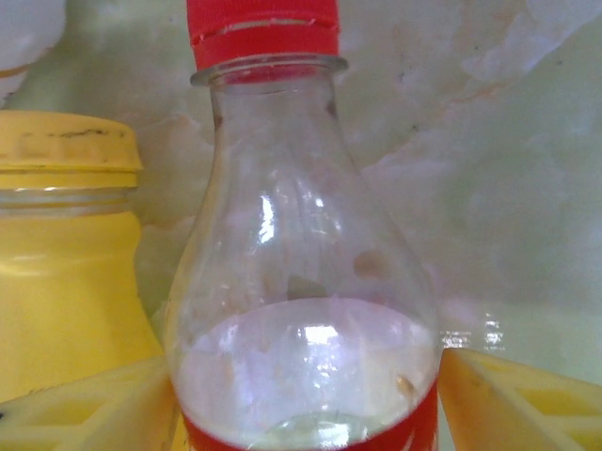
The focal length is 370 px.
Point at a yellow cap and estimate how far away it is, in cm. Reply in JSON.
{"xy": [49, 149], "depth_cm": 9.3}
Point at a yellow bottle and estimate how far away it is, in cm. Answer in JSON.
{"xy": [73, 323], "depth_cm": 10.0}
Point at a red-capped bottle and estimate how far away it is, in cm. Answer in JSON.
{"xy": [302, 335], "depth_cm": 7.0}
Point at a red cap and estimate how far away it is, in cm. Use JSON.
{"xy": [227, 28], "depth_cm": 6.9}
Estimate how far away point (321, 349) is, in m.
0.070
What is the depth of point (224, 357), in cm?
7.1
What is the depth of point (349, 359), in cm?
7.0
